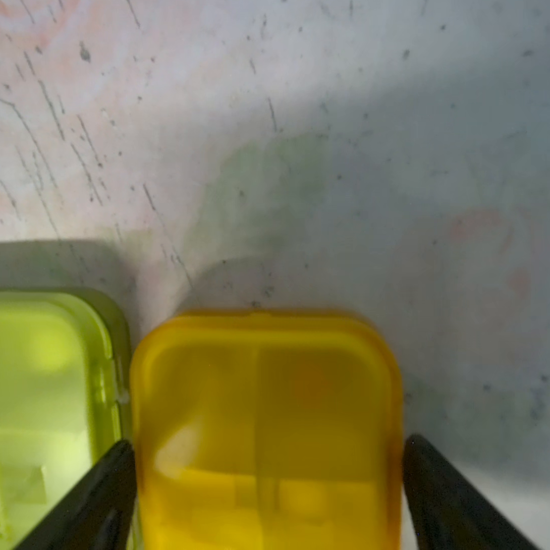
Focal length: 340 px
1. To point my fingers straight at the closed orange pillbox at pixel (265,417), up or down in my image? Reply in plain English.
In the gripper's camera frame, the direction toward the closed orange pillbox at pixel (265,417) is up.
